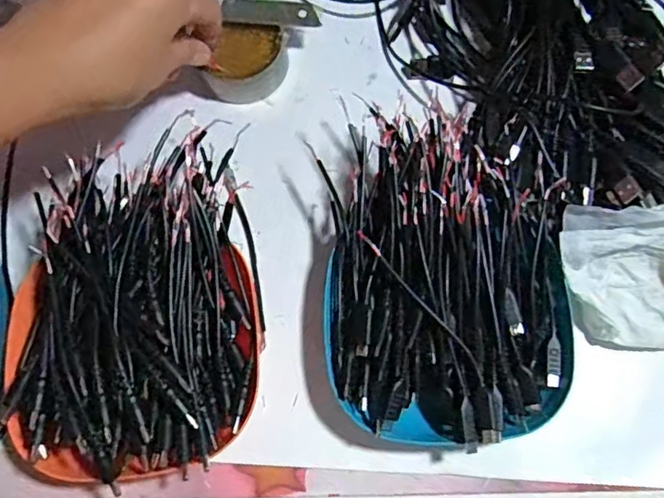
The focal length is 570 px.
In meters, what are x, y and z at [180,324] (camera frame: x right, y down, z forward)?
(-0.082, 0.041, 0.315)

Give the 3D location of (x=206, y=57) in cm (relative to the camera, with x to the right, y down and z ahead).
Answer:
(-7.8, -12.0, 36.4)

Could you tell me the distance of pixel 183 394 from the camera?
0.299 m

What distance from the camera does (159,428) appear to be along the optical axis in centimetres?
30.2

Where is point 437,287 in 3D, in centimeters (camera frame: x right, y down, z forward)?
(6.0, 2.1, 31.5)

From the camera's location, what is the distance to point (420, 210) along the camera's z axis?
31.8cm

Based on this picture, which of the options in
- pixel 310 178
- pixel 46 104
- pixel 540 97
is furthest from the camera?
pixel 310 178

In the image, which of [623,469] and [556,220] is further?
[623,469]

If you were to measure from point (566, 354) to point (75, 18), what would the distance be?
0.302 m

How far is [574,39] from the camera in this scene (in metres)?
0.352

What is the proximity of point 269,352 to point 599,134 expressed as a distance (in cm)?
24.2

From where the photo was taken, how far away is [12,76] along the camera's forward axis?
249 mm

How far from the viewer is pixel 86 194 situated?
1.102ft

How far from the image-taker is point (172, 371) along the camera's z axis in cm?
29.8

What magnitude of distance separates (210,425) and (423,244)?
151 mm

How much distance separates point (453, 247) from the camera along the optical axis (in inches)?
12.50

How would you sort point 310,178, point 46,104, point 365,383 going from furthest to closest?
point 310,178
point 365,383
point 46,104

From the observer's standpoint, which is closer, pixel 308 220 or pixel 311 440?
pixel 311 440

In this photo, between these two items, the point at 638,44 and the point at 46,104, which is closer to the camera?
the point at 46,104

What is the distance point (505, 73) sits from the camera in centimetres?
35.1

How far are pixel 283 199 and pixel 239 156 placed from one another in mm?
44

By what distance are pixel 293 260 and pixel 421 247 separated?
0.091 metres

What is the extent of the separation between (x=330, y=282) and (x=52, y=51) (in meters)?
0.178
